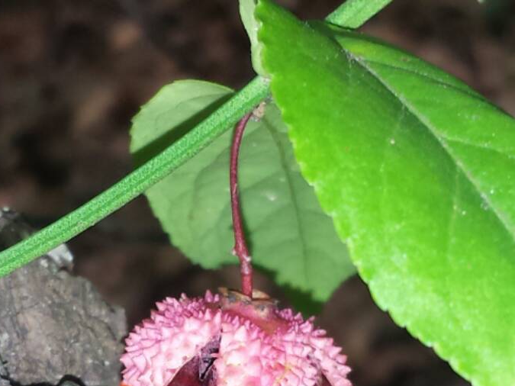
In camera coordinates, the green leaf @ (261, 190) has a depth of 5 inches.
The green leaf @ (261, 190) and the pink warty seed capsule @ (238, 367) are 1 inch apart.
From the lens, the point at (352, 46) is about 4 inches away.
The camera is separated from the pink warty seed capsule @ (238, 367) by 4 inches.
Measured from the camera, the reddish stem @ (236, 210) is 5 inches away.
The point at (52, 350) has a depth from the camera of 5 inches.
